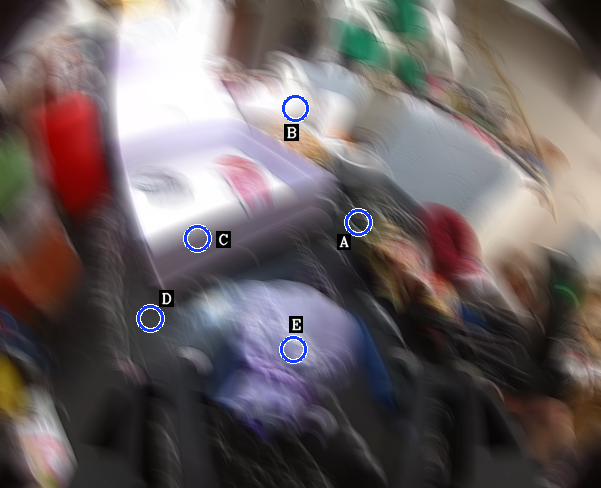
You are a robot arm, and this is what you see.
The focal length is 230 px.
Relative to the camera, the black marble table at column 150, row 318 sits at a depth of 6.3in.
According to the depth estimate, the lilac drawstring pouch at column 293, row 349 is 3.1in from the camera.
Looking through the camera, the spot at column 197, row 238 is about 6.8in away.
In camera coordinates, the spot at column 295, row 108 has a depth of 14.7in.
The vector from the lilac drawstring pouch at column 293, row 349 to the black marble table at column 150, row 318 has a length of 5.9in.
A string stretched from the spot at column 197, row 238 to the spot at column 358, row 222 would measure 8.7in.
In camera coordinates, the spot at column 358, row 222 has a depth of 12.5in.
